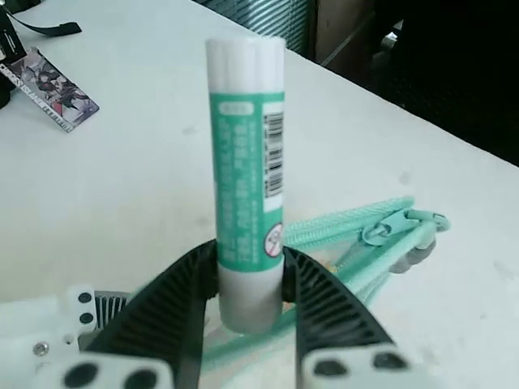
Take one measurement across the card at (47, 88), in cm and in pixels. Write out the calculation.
True span ≈ 5.0 cm
Endpoints: (34, 103), (62, 73)
Span in pixels = sqrt((62 - 34)^2 + (103 - 73)^2) = 41 px
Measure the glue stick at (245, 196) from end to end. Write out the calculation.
True span ≈ 9.3 cm
Endpoints: (245, 38), (245, 332)
Span in pixels = 332 - 38 = 294 px
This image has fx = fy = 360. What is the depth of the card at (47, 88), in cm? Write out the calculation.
Distance = focal length * true span / span in pixels = 360 * 5.0 / 41 = 43.9 cm
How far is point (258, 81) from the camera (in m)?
0.100
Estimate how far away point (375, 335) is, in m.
0.087
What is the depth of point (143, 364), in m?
0.073
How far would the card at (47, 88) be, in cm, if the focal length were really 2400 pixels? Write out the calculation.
Distance = focal length * true span / span in pixels = 2400 * 5.0 / 41 = 292.7 cm
